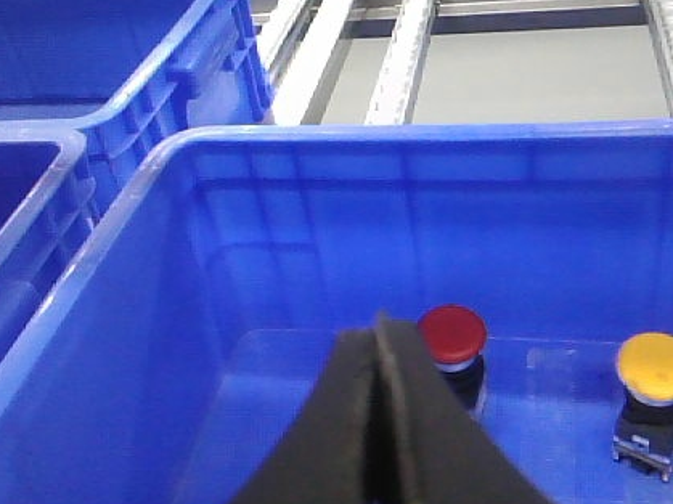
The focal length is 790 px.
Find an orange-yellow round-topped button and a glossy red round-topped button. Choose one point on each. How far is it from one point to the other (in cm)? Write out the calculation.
Orange-yellow round-topped button: at (657, 365), depth ≈ 39.2 cm
Glossy red round-topped button: at (453, 331), depth ≈ 42.9 cm
Difference across the image ≈ 9.6 cm
Depth difference = 42.9 − 39.2 = 3.7 cm
Straight-line distance = √(difference across the image² + depth difference²) = √(9.6² + 3.7²) = 10.3 cm
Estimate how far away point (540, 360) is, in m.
0.499
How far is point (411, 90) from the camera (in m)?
0.843
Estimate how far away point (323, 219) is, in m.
0.481
